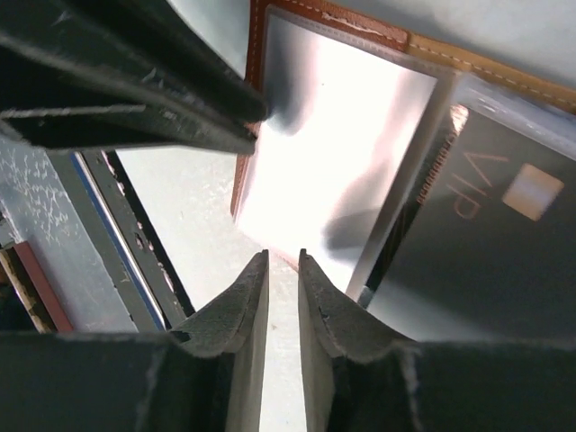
the depth at pixel 451,329, in cm?
Answer:
Approximately 11.8 cm.
the depth at pixel 567,255, in cm?
Answer:
Approximately 8.9 cm.
the depth at pixel 310,180, in cm?
Answer:
Approximately 14.6 cm.
the depth at pixel 545,284, in cm?
Answer:
Approximately 9.5 cm.
the depth at pixel 341,222, in cm?
Answer:
Approximately 14.3 cm.
